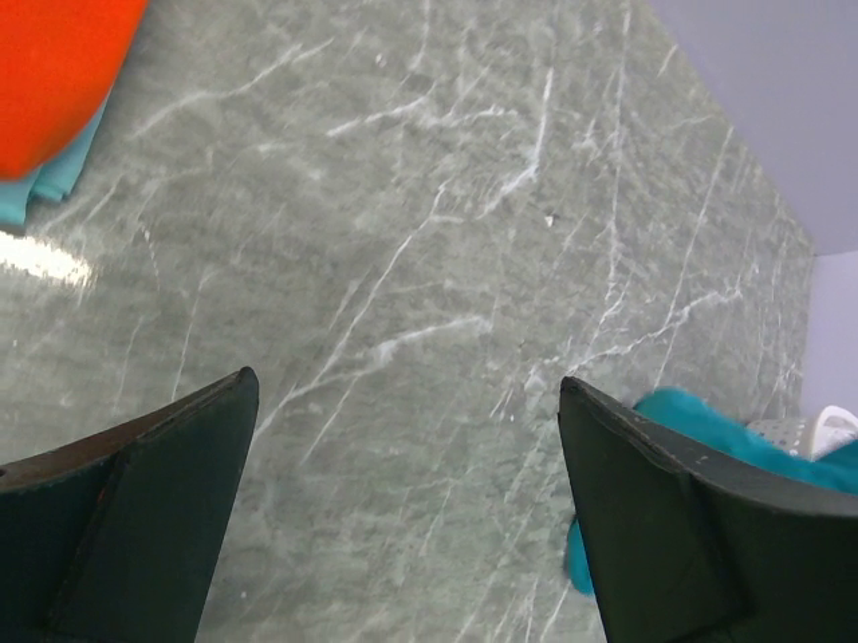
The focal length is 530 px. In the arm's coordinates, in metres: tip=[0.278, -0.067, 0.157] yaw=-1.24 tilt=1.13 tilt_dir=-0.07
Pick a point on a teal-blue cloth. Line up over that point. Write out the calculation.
Teal-blue cloth: at (48, 181)
Where the gripper would land: (230, 380)
Error right in the picture ≈ -0.081 m
Error up in the picture ≈ 0.078 m
Picture right, in the arm's axes = (cos(yaw), sin(yaw)) = (cos(-1.24), sin(-1.24)) = (0.325, -0.946)
Picture up, in the arm's axes = (-sin(yaw), cos(yaw)) = (0.946, 0.325)
Move = error right · picture right + error up · picture up = -0.081 · (0.325, -0.946) + 0.078 · (0.946, 0.325) = (0.047, 0.102) m
Target = tip + move = (0.278, -0.067) + (0.047, 0.102) = (0.325, 0.035) m
Length of the move = √(0.047² + 0.102²) = 0.112 m
Lined up already (within 0.02 m)? 0.112 ≥ 0.02, so no
